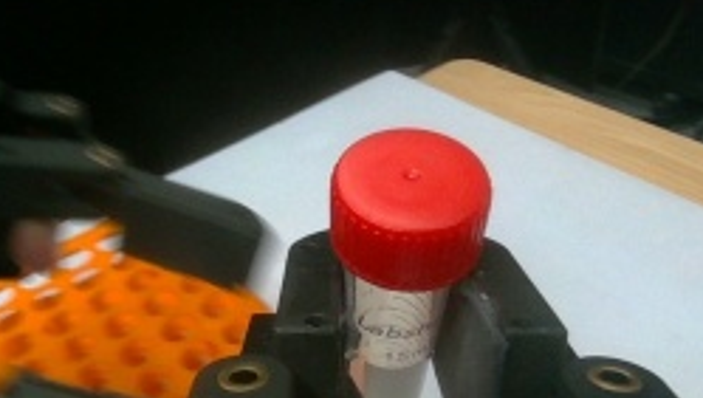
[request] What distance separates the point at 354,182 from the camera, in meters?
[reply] It's roughly 0.077 m from the lens.
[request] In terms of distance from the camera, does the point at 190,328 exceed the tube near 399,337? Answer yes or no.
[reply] yes
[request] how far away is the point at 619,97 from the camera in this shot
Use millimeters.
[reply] 1563 mm, roughly.
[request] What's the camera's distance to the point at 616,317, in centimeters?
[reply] The point at 616,317 sits about 33.0 cm away.
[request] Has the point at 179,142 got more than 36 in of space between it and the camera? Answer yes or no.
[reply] yes
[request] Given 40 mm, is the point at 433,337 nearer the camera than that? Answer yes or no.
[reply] no
